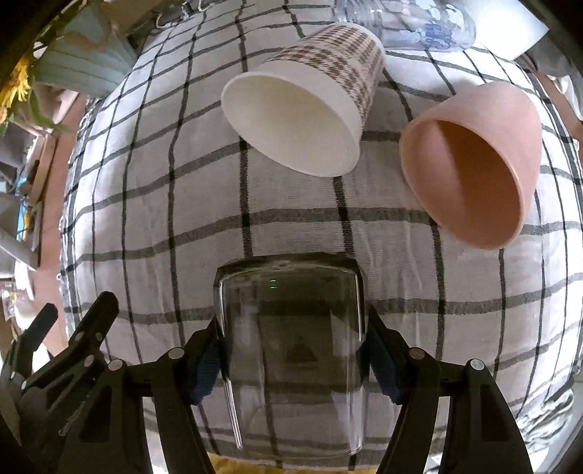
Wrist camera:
[INFO] real distance point [278, 233] to point [359, 320]: 6.5 cm
[INFO] measured depth of point [366, 203]: 11.8 cm
[INFO] 3D dist point [366, 203] to point [424, 306]: 6.8 cm
[INFO] point [359, 320] distance to camera: 9.0 cm
[INFO] point [144, 110]–point [239, 271] distance: 21.1 cm
[INFO] point [239, 271] or point [215, 243] nearer camera: point [239, 271]
